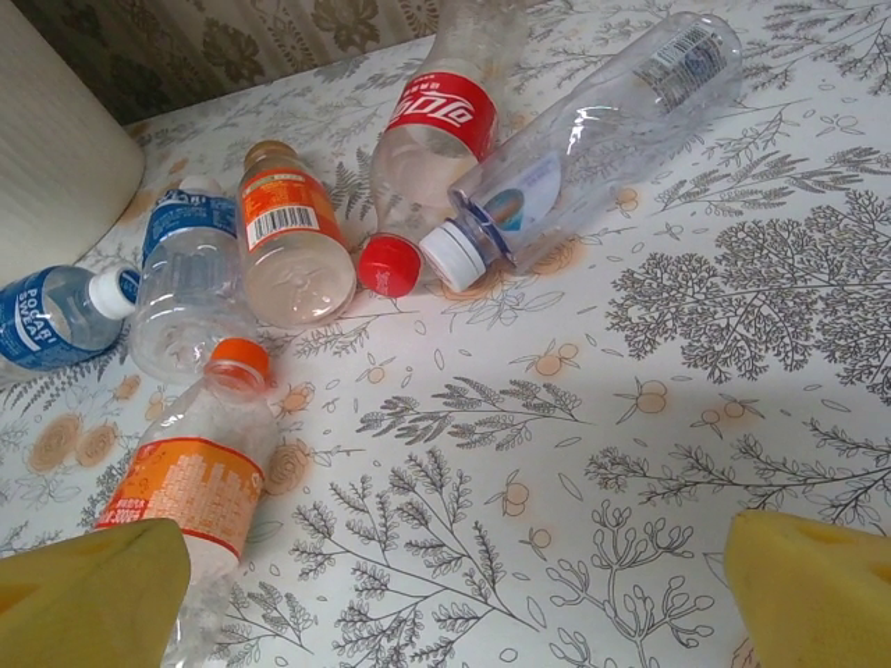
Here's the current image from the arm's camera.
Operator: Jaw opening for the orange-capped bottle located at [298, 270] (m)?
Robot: Approx. 0.050 m
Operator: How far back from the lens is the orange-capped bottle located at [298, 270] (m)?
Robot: Approx. 0.274 m
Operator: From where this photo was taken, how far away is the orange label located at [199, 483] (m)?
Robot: Approx. 0.225 m
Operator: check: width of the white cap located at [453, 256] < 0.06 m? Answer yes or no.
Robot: Yes
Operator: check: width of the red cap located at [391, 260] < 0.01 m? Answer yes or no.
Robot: No
